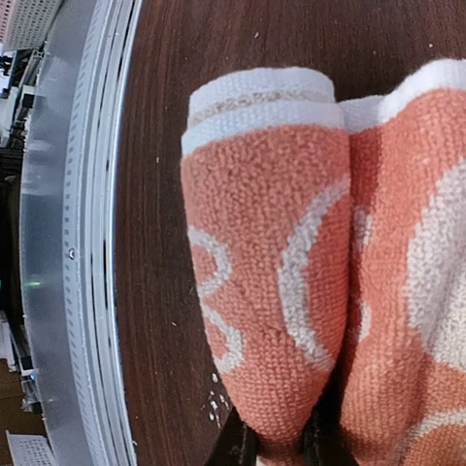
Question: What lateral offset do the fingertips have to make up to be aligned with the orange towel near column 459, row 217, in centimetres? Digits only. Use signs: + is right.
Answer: +3.4

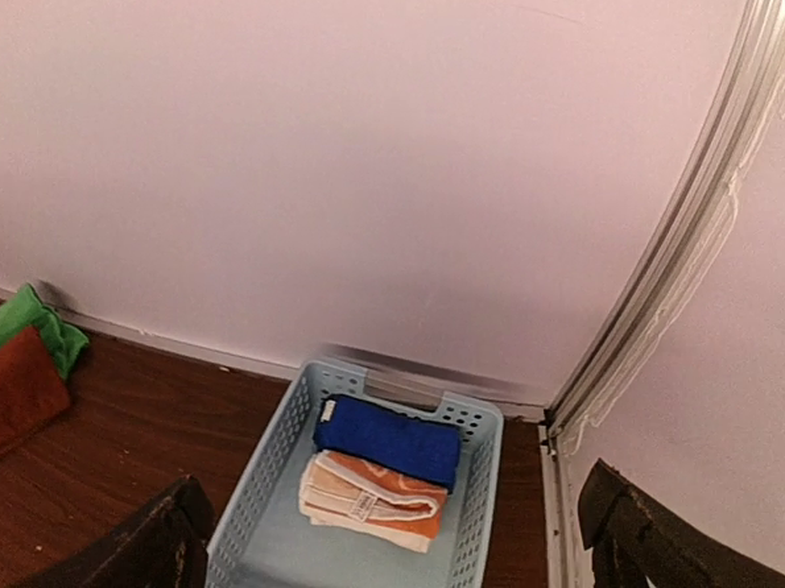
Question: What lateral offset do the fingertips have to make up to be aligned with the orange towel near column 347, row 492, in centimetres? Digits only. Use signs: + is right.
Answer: -4.1

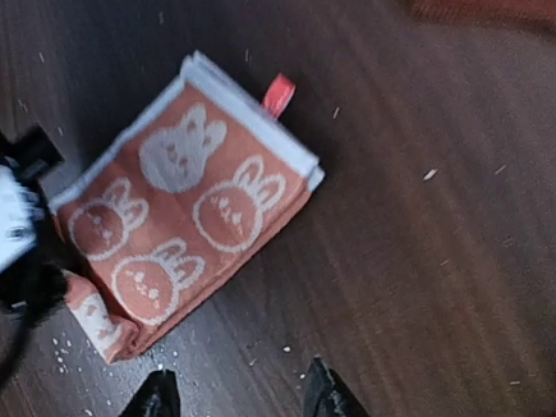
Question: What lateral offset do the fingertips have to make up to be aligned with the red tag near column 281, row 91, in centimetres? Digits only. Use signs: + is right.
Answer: +3.0

